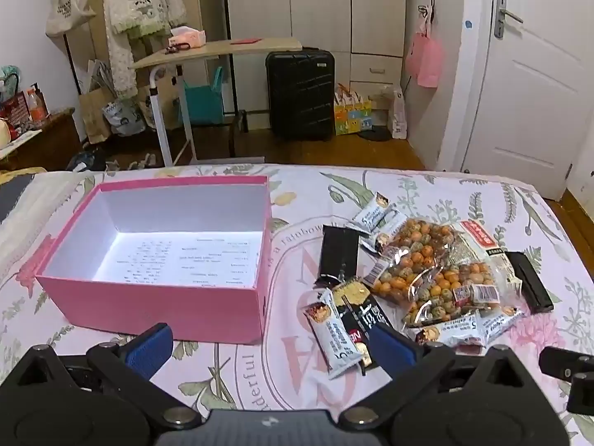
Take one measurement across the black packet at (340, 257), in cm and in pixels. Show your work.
Real span ≈ 5.4 cm
Opposite edges: (320, 255), (357, 260)
Apparent span = √((357 − 320)² + (260 − 255)²) = 37 px
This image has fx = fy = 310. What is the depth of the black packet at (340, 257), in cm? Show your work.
Depth = focal length × real span / apparent span = 310 × 5.4 / 37 = 45.2 cm
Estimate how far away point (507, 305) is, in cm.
31.9
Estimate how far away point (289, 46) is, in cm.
81.3
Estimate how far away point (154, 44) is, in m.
1.338
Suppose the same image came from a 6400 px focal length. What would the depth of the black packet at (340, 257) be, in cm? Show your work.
Depth = focal length × real span / apparent span = 6400 × 5.4 / 37 = 934.1 cm
